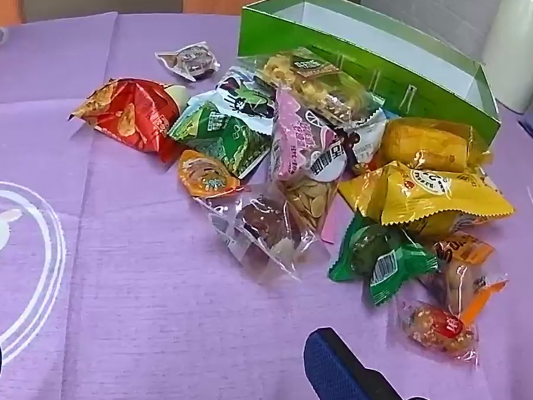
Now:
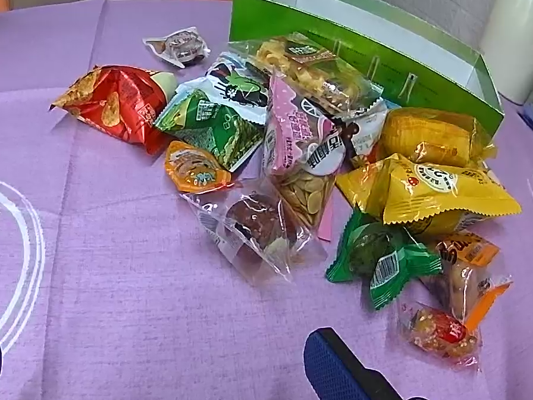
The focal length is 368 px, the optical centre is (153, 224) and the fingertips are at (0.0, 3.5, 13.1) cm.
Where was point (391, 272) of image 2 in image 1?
[390, 270]
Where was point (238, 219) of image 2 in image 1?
[247, 220]
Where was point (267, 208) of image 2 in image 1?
[273, 210]
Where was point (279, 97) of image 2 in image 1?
[285, 109]
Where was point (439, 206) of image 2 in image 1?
[434, 207]
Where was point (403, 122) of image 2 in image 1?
[402, 131]
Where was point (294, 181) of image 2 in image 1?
[299, 187]
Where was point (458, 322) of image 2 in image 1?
[454, 318]
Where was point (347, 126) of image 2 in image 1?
[349, 136]
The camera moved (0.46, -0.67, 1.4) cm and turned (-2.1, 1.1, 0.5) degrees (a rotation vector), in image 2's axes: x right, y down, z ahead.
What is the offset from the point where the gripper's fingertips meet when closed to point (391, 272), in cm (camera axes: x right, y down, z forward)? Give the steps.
In image 1: (390, 270)
Lens distortion: too large to triangulate
Depth ~ 15.7 cm
Right of the camera ~ 12.1 cm
Down from the camera ~ 2.4 cm
Offset = (right, down, depth) - fingertips = (12.1, 2.4, 15.7) - (0.0, 3.5, 13.1) = (12.1, -1.1, 2.6) cm
Between the fingers? no
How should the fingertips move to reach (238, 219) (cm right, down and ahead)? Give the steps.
In image 1: (247, 220)
Lens distortion: small
With the camera's turn undone = (247, 220) rotated by (2.1, -1.1, -0.5) degrees = (240, 206)
Parallax in y = 206 - 219 = -13 px
Pixels from centre = 206 - 224 = -18 px
Depth = (focal length * move down - pixels from centre * move ahead) / parallax = (368 * (-0.67) - (-18) * 1.4) / (-13) = (-246.56 - (-25.2)) / (-13) = -221.36 / (-13) = 17.0 cm
Right of the camera = (x - centre x) * depth / focal length = (238 - 153) * 17.0 / 368 = 3.9 cm
Down from the camera = (y - centre y) * depth / focal length = (219 - 224) * 17.0 / 368 = -0.2 cm
Offset = (right, down, depth) - fingertips = (3.9, -0.2, 17.0) - (0.0, 3.5, 13.1) = (3.9, -3.7, 3.9) cm
Between the fingers? no
